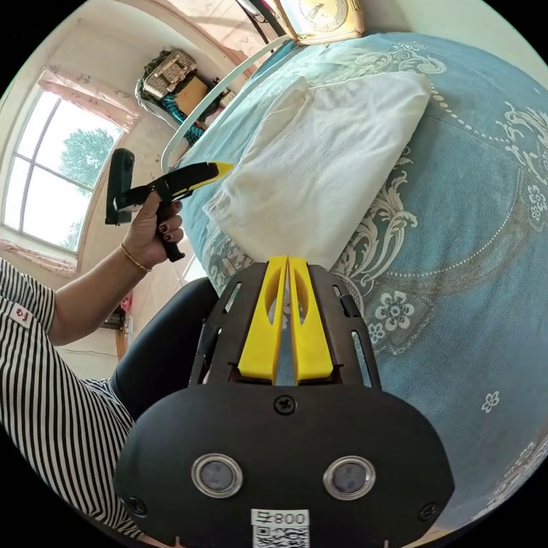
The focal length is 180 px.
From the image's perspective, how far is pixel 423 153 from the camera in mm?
151

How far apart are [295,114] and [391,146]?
0.21 m

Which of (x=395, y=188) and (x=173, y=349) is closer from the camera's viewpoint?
(x=395, y=188)

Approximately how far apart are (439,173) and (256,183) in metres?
0.27

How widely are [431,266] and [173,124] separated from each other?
7.640 ft

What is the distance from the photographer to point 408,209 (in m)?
0.16

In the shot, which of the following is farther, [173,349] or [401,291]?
[173,349]

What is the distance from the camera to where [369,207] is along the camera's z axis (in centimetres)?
18.9

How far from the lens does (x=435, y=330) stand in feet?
0.42

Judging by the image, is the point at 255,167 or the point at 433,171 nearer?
the point at 433,171

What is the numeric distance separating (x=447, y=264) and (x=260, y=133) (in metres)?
0.37

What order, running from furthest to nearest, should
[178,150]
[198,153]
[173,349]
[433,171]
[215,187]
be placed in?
1. [178,150]
2. [198,153]
3. [215,187]
4. [173,349]
5. [433,171]

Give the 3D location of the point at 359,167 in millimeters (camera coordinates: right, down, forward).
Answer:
(102, -127, 182)

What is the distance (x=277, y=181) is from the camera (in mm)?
253

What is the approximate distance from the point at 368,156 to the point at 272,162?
15.9cm

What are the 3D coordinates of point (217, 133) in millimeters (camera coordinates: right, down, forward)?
(-189, -439, 461)

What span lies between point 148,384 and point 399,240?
42.0cm

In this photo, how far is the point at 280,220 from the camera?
23.4cm

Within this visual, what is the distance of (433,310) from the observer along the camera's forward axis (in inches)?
5.24

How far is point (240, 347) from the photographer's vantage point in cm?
6.9

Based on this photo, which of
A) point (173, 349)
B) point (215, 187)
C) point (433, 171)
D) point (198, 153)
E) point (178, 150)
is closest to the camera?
point (433, 171)

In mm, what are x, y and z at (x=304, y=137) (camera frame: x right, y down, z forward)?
(47, -219, 242)

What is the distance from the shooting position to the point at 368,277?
0.18 metres
